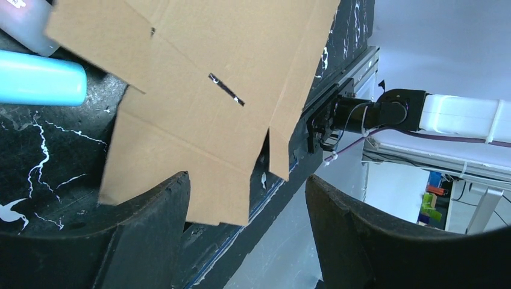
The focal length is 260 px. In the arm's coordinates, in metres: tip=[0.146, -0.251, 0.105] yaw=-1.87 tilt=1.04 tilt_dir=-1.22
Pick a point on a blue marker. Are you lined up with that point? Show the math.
Blue marker: pixel (41, 80)
Where the gripper would land if lowered straight down: (158, 149)
Gap right in the picture ≈ -0.064 m
Gap up in the picture ≈ 0.055 m
Picture right, in the arm's axes = (cos(yaw), sin(yaw)) = (cos(-1.87), sin(-1.87)) = (-0.295, -0.956)
Picture up, in the arm's axes = (-sin(yaw), cos(yaw)) = (0.956, -0.295)
Move = gap right × picture right + gap up × picture up = -0.064 × (-0.295, -0.956) + 0.055 × (0.956, -0.295) = (0.071, 0.045) m
Goal = tip + move = (0.146, -0.251) + (0.071, 0.045) = (0.217, -0.206) m
Length of the move = √(0.071² + 0.045²) = 0.084 m
Lined up (within 0.02 m)? 0.084 ≥ 0.02, so no
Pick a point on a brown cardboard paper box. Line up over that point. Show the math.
Brown cardboard paper box: pixel (201, 53)
Where the gripper would land if lowered straight down: (158, 149)
Gap right in the picture ≈ 0.055 m
Gap up in the picture ≈ 0.068 m
Picture right, in the arm's axes = (cos(yaw), sin(yaw)) = (cos(-1.87), sin(-1.87)) = (-0.295, -0.956)
Picture up, in the arm's axes = (-sin(yaw), cos(yaw)) = (0.956, -0.295)
Move = gap right × picture right + gap up × picture up = 0.055 × (-0.295, -0.956) + 0.068 × (0.956, -0.295) = (0.049, -0.073) m
Goal = tip + move = (0.146, -0.251) + (0.049, -0.073) = (0.195, -0.324) m
Length of the move = √(0.049² + (-0.073)²) = 0.088 m
Lined up before the move (within 0.02 m)? 0.088 ≥ 0.02, so no
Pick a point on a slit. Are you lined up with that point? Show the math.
Slit: pixel (217, 81)
Where the gripper would land if lowered straight down: (158, 149)
Gap right in the picture ≈ 0.073 m
Gap up in the picture ≈ 0.045 m
Picture right, in the arm's axes = (cos(yaw), sin(yaw)) = (cos(-1.87), sin(-1.87)) = (-0.295, -0.956)
Picture up, in the arm's axes = (-sin(yaw), cos(yaw)) = (0.956, -0.295)
Move = gap right × picture right + gap up × picture up = 0.073 × (-0.295, -0.956) + 0.045 × (0.956, -0.295) = (0.021, -0.083) m
Goal = tip + move = (0.146, -0.251) + (0.021, -0.083) = (0.167, -0.334) m
Length of the move = √(0.021² + (-0.083)²) = 0.086 m
Lined up (within 0.02 m)? 0.086 ≥ 0.02, so no
